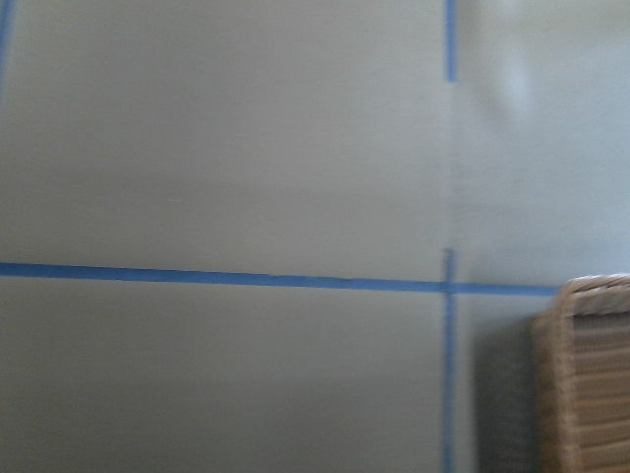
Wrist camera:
[request] Depth of pixel (91, 213) from the viewer? Use centimeters. Roughly is fine.
[reply] 38
[request] Pick the nearer of pixel (121, 374) and pixel (602, 311).
[reply] pixel (121, 374)
[request] Which is nearer in depth, pixel (36, 447) or pixel (472, 123)?
[reply] pixel (36, 447)
[request] From the camera, how far is pixel (434, 342)? Use centimeters. Roughly is fine.
[reply] 41
